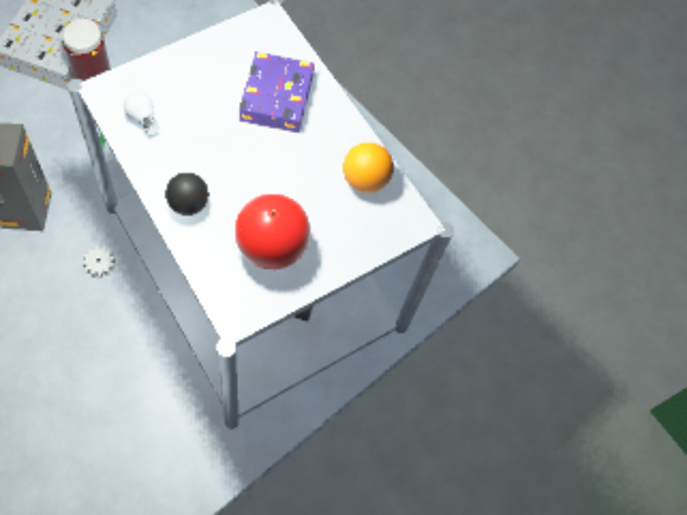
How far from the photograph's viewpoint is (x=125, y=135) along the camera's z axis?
97.1 cm

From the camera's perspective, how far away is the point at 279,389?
1.17m

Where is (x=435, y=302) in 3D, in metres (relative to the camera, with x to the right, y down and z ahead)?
(0.131, 0.065, 1.265)

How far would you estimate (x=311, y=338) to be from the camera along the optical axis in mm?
1205

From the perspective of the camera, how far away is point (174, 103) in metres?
1.00

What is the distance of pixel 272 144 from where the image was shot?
38.80 inches

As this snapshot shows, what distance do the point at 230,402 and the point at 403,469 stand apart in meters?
0.99

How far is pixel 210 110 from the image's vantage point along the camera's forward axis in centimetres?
99.7

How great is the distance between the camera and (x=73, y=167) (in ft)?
4.26

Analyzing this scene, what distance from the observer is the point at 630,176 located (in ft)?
7.63

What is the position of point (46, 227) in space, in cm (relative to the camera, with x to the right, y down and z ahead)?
(-44.4, -4.4, 125.2)
